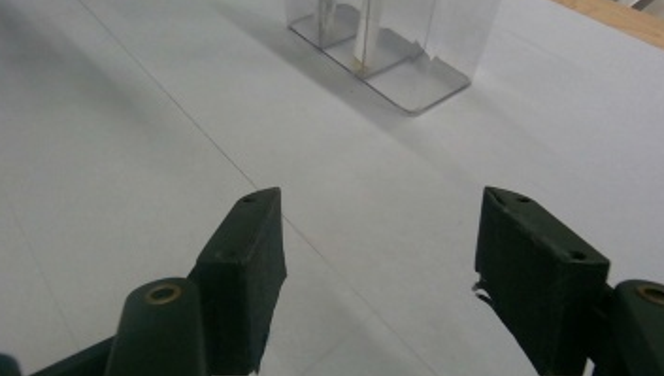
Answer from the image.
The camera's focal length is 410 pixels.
- pixel column 423, row 205 camera depth (mm): 195
- extra camera distance pixel column 438, row 176 compared to pixel column 72, row 290 (mm): 43
- proximity winner pixel column 521, row 327 vs pixel column 61, row 352: pixel column 521, row 327
- pixel column 498, row 229 observed depth (mm): 87
